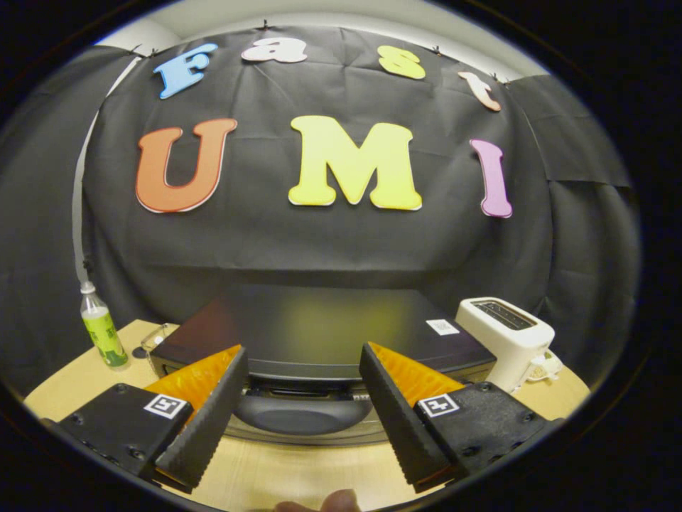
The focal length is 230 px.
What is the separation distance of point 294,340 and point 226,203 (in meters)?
0.446

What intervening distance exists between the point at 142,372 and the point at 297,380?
0.395 metres

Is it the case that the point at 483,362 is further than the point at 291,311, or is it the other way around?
the point at 291,311

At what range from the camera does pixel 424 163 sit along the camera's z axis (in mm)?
587

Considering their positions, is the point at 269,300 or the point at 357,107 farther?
the point at 357,107

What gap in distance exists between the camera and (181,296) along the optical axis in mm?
487

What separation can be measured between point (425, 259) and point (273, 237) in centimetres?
39.3

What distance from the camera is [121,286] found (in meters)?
0.448

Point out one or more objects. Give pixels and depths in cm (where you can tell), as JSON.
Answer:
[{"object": "wooden table", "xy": [285, 476]}, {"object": "black toaster oven", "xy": [313, 323], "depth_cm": 23.9}, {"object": "green label", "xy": [101, 333]}, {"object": "white slot toaster", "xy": [505, 334]}]

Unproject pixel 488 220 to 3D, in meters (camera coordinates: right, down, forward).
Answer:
(0.476, -0.131, 0.625)

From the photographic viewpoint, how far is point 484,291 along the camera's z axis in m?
0.669

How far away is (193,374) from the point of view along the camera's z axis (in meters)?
0.086

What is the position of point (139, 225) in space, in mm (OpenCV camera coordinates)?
(-533, -104, 446)

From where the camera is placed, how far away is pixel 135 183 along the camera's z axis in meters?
0.430

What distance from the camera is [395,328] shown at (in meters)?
0.239

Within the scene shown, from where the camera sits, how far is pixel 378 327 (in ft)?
0.788

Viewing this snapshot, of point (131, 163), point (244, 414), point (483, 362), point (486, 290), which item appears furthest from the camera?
point (486, 290)

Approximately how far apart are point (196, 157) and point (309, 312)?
54.6 centimetres
